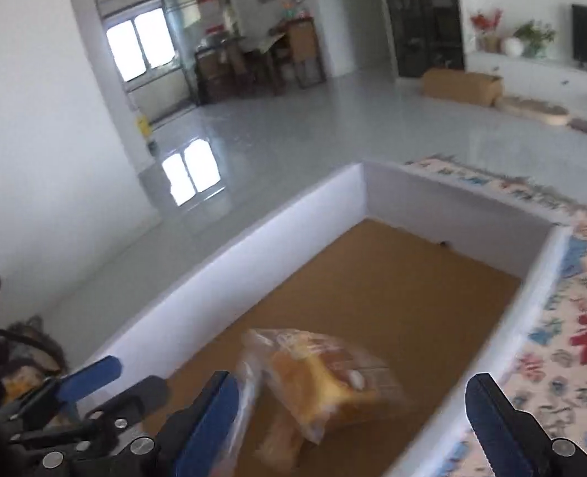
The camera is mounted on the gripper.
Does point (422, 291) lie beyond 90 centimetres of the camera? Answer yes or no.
no
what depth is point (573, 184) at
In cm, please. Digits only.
129.8
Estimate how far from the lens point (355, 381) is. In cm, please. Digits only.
23.8
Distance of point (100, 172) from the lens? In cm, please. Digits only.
160.4
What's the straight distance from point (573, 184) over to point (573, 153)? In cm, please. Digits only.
41.9
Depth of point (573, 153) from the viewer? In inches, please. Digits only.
59.5
